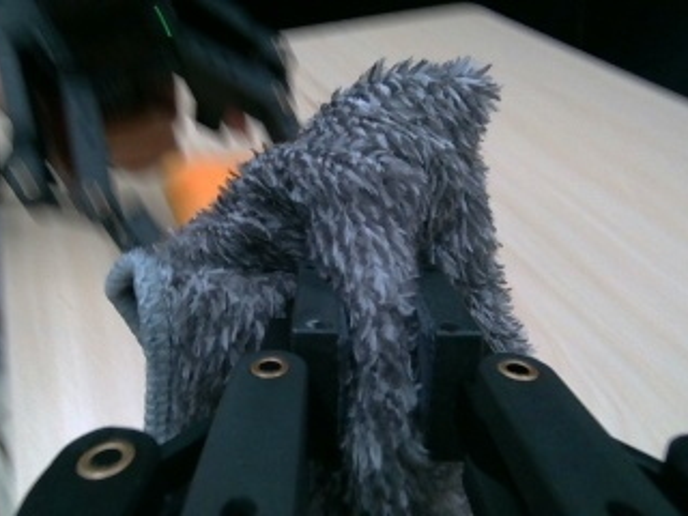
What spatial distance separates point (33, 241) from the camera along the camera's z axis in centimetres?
28.2

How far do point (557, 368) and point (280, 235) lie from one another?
201 mm

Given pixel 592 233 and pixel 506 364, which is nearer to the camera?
pixel 506 364

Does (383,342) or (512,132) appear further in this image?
(512,132)

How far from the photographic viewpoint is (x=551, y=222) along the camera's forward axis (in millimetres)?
326

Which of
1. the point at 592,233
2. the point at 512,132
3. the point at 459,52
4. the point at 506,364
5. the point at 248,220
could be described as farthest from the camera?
the point at 459,52

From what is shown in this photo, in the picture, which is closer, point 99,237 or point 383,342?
point 383,342

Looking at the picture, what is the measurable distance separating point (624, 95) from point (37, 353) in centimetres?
54.4

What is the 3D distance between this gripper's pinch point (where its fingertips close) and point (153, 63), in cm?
13.5

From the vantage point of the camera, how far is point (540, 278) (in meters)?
0.288

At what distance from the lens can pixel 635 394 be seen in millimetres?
234

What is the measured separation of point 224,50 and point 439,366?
0.543 feet

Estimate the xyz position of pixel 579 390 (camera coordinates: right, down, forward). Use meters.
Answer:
(0.115, 0.065, 0.234)

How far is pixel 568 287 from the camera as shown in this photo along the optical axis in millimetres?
283

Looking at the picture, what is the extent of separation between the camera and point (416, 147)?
0.286 feet

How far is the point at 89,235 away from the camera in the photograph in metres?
0.289

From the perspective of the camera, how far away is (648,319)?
0.885ft

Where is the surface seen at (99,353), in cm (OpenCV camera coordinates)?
(-12.3, 4.8, 22.9)

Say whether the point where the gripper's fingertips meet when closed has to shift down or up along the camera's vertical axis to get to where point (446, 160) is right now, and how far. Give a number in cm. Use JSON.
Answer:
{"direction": "up", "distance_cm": 2.5}

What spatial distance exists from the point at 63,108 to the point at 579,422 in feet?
0.602

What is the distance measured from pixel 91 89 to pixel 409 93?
13.2 cm

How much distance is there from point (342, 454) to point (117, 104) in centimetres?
17.5

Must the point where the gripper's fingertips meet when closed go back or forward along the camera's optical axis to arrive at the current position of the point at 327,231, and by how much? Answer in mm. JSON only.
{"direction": "back", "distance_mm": 28}

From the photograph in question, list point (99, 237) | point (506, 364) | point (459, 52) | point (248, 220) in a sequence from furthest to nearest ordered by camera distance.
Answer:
point (459, 52), point (99, 237), point (248, 220), point (506, 364)

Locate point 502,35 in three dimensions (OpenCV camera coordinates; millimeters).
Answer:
(195, -275, 586)

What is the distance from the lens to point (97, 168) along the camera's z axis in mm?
152

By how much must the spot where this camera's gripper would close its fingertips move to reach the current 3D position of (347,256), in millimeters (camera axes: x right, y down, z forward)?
(-2, -7, -29)
